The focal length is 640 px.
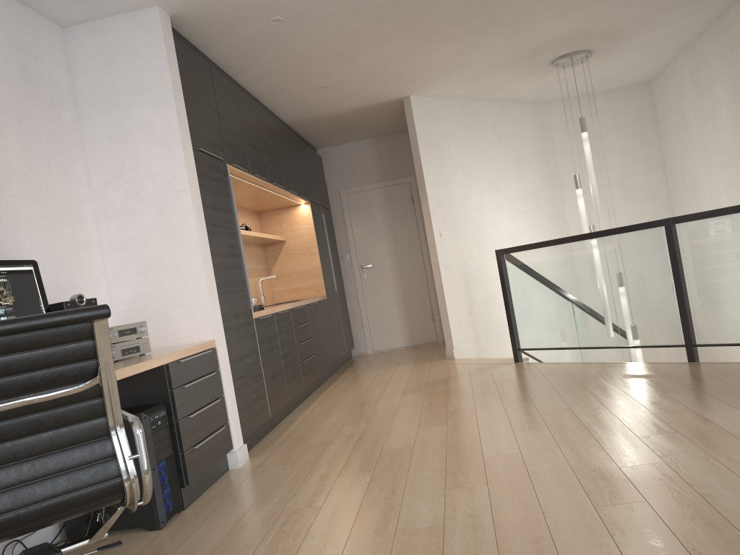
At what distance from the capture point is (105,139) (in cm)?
374

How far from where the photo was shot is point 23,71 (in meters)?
3.32

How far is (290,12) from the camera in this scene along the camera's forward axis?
4085 mm

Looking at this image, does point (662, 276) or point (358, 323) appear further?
point (358, 323)

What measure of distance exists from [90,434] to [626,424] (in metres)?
2.53

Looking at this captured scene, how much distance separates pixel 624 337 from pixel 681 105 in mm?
3428

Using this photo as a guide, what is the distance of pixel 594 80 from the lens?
7167 mm

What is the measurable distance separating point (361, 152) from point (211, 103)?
3984 millimetres

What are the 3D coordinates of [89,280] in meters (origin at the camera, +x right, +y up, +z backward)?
(-1.57, -0.01, -3.60)

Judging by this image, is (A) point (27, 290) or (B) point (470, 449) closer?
(A) point (27, 290)

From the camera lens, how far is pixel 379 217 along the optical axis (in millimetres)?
8152

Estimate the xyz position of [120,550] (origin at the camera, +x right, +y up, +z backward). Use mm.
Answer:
(-1043, -1139, -2676)

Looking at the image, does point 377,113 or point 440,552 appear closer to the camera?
point 440,552

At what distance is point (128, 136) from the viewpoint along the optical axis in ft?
12.2

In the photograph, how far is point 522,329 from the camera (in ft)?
18.2

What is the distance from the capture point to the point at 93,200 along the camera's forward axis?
3761 millimetres

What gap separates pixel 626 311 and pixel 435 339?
356cm

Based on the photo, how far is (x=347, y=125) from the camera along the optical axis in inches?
285

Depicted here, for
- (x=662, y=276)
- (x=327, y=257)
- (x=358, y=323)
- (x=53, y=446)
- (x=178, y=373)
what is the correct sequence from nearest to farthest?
(x=53, y=446) < (x=178, y=373) < (x=662, y=276) < (x=327, y=257) < (x=358, y=323)

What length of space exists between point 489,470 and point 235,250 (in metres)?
2.28

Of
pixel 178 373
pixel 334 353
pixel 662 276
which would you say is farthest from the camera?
pixel 334 353

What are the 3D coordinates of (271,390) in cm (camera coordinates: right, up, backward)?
(-70, -80, -454)

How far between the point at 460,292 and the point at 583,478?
4.09 m
